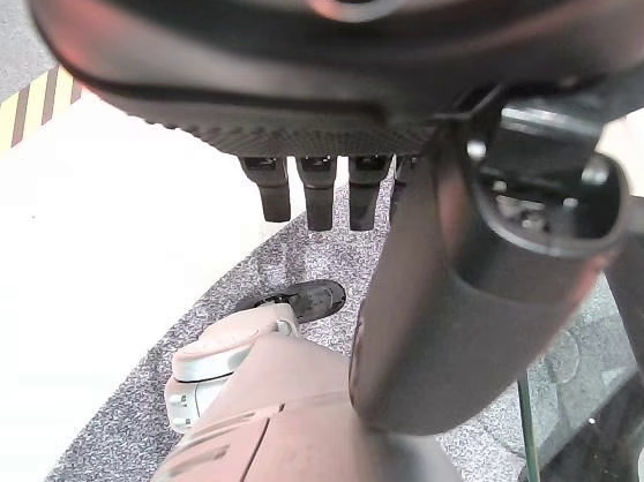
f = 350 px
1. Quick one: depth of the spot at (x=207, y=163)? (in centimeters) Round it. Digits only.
64
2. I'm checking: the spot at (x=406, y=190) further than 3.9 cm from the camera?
Yep
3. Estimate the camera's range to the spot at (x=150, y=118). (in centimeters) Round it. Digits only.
7
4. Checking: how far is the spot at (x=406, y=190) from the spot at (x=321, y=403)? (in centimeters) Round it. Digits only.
8
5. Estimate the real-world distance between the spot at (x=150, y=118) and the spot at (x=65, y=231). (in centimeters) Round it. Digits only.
67
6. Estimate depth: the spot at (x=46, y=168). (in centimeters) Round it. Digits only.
62
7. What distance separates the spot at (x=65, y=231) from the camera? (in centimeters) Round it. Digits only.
60
